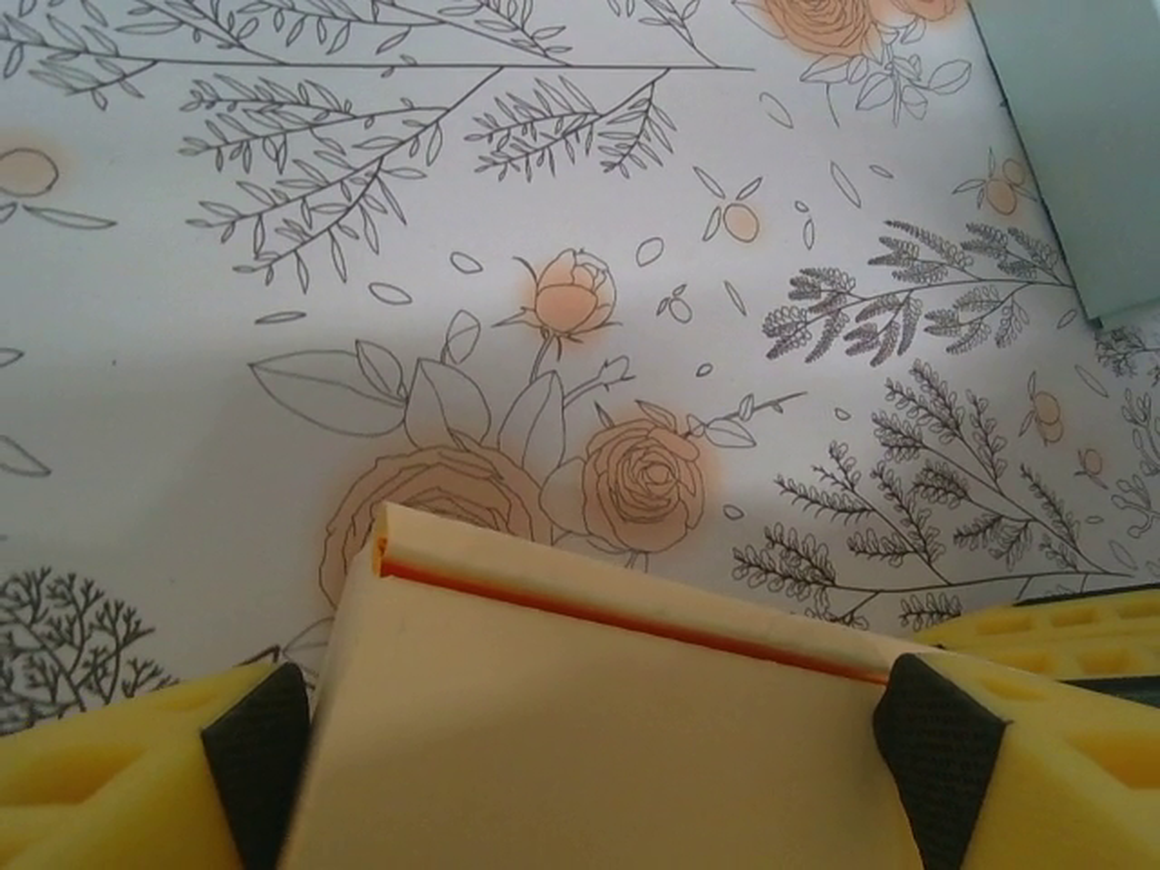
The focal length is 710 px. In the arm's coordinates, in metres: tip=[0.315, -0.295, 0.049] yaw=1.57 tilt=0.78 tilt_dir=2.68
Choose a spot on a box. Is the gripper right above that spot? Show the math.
Box: at (599, 689)
Spot straight below the gripper: (599, 694)
Gap right in the picture ≈ -0.004 m
Gap up in the picture ≈ 0.002 m
Picture right, in the arm's axes = (cos(yaw), sin(yaw)) = (cos(1.57), sin(1.57)) = (0.001, 1.000)
Picture up, in the arm's axes = (-sin(yaw), cos(yaw)) = (-1.000, 0.001)
Move = gap right × picture right + gap up × picture up = -0.004 × (0.001, 1.000) + 0.002 × (-1.000, 0.001) = (-0.002, -0.004) m
New position = tip + move = (0.315, -0.295) + (-0.002, -0.004) = (0.313, -0.299) m
Distance to move = √((-0.002)² + (-0.004)²) = 0.004 m
Lined up (within 0.02 m)? 0.004 < 0.02, so yes
